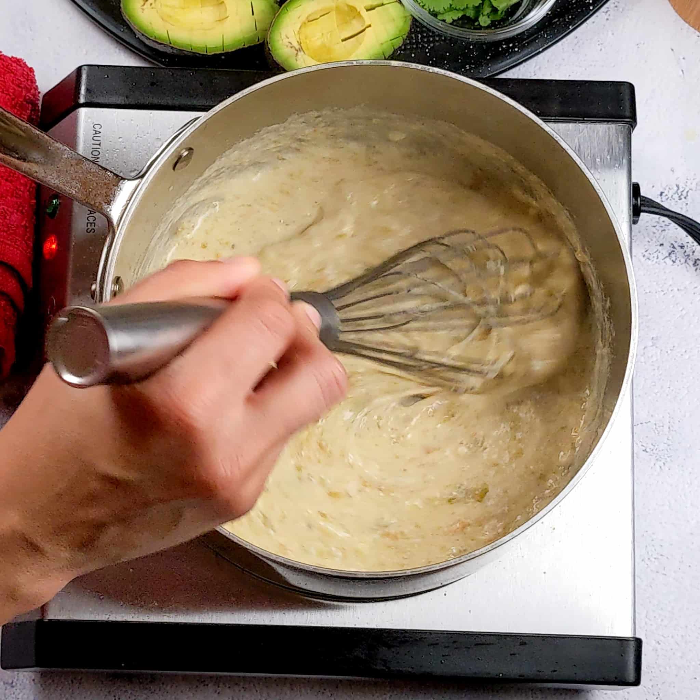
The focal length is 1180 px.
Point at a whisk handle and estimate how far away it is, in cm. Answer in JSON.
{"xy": [143, 336], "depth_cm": 39.0}
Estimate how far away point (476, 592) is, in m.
0.58
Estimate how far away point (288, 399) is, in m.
0.43
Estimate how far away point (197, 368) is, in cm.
40.2
